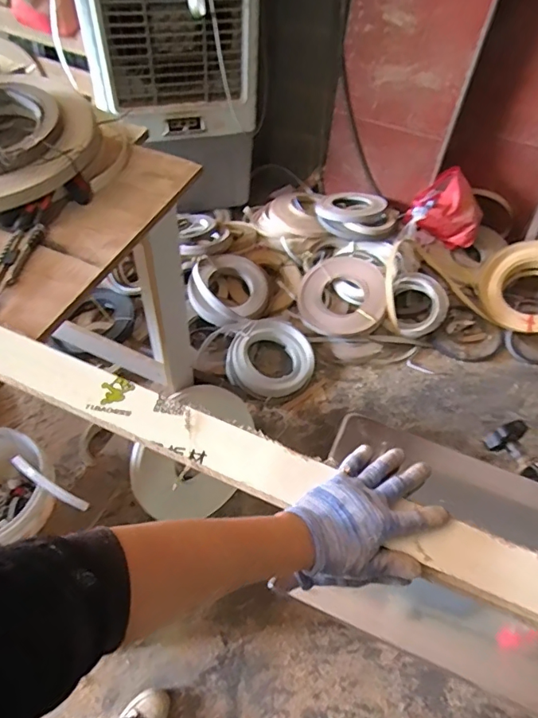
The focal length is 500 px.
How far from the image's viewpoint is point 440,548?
0.487 m

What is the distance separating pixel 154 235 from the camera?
948 mm

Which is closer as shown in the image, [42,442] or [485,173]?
[42,442]

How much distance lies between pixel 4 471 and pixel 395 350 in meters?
1.324

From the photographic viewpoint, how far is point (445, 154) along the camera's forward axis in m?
2.086

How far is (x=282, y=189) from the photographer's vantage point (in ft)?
8.183

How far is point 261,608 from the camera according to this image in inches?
50.08

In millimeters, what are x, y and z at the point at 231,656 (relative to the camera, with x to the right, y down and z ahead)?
(-91, 728, 1217)

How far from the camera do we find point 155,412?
545 mm

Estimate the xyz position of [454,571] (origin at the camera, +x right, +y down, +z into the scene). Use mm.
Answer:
(179, 205, 478)

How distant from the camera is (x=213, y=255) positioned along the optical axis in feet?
6.559

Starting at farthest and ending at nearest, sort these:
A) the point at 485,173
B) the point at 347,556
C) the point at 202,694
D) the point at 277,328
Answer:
1. the point at 485,173
2. the point at 277,328
3. the point at 202,694
4. the point at 347,556

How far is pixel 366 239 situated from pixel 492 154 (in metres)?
0.637

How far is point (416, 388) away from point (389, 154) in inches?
41.34

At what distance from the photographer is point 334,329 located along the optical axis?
72.40 inches

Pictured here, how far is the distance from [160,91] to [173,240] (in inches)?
59.84

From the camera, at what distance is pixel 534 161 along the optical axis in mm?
2032

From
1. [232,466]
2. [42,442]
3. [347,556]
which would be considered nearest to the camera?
[347,556]

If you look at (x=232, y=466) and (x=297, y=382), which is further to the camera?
(x=297, y=382)

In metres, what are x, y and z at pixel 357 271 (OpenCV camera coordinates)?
(0.335, -0.332, 1.879)

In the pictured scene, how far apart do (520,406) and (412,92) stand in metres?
1.267

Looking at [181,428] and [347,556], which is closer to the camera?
[347,556]

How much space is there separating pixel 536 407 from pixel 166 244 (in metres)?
1.394
